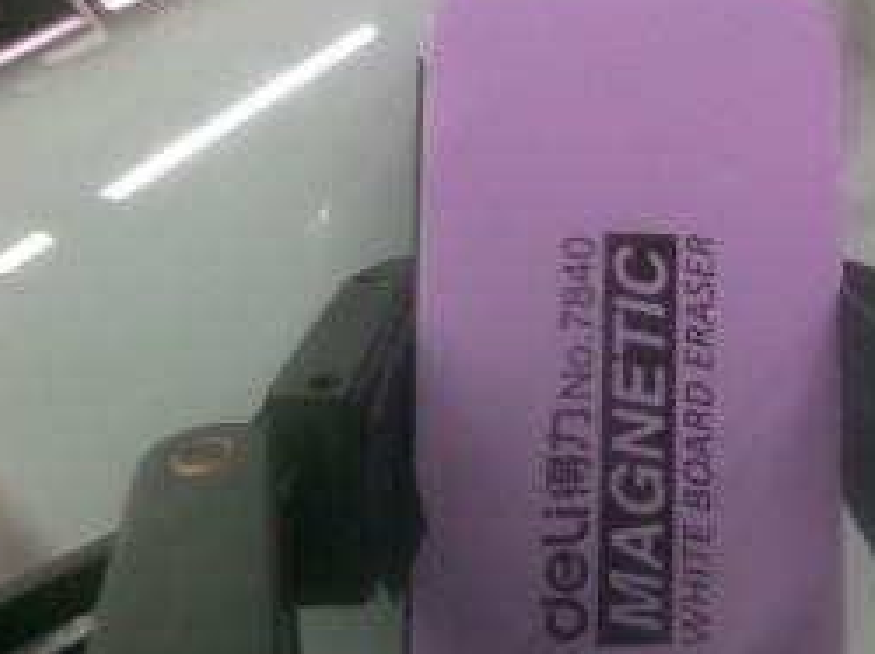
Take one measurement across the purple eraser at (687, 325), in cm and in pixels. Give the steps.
Physical size ≈ 4.6 cm
Endpoints: (418, 325), (834, 325)
Size in pixels = 834 - 418 = 416 px
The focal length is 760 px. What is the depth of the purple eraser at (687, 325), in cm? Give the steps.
Depth = focal length · physical size / size in pixels = 760 · 4.6 / 416 = 8.4 cm
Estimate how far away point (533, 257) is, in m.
0.080
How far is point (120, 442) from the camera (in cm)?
9.1
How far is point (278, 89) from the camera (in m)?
0.101
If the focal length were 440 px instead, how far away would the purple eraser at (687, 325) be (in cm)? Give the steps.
Depth = focal length · physical size / size in pixels = 440 · 4.6 / 416 = 4.9 cm
